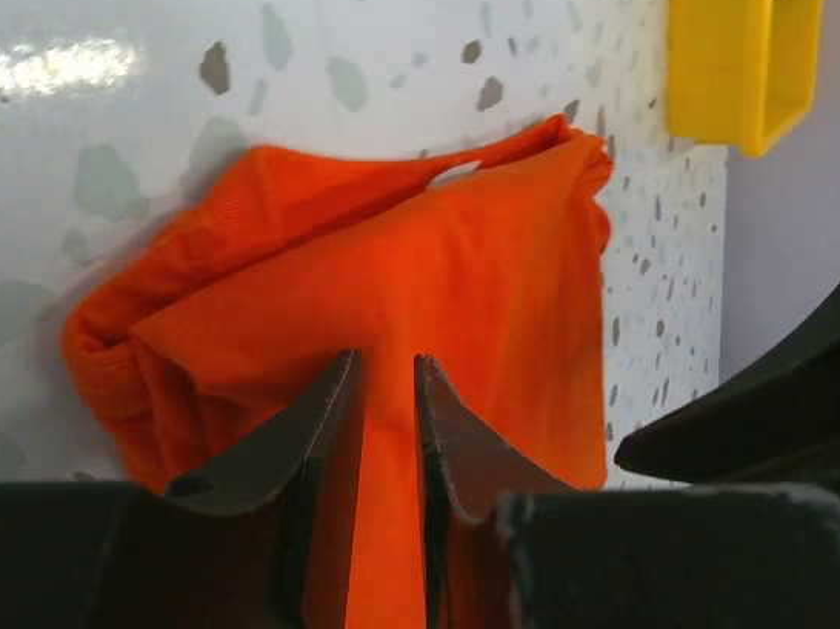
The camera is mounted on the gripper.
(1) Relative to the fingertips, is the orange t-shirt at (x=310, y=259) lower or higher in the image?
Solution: Higher.
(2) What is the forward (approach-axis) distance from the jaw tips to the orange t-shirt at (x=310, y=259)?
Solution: Around 0.9 inches.
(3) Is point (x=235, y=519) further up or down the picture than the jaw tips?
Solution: Down.
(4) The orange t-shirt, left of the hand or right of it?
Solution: Left.
